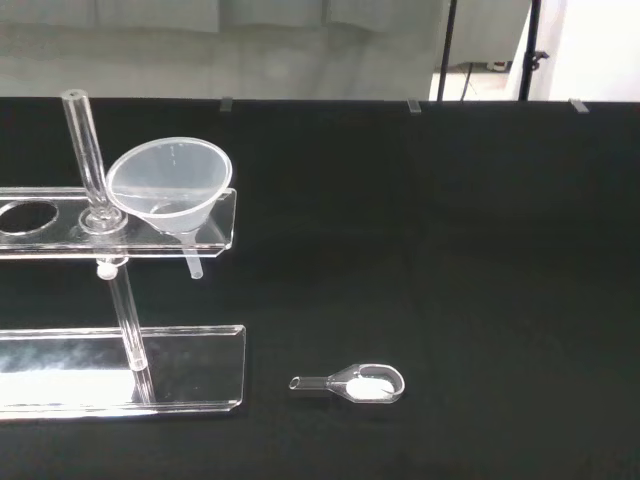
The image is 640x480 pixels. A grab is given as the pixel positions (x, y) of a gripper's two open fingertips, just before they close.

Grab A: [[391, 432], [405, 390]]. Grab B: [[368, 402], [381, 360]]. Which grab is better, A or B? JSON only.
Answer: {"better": "B", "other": "finger_hits_object"}

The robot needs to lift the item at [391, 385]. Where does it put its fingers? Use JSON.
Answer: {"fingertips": [[365, 408], [373, 356]]}

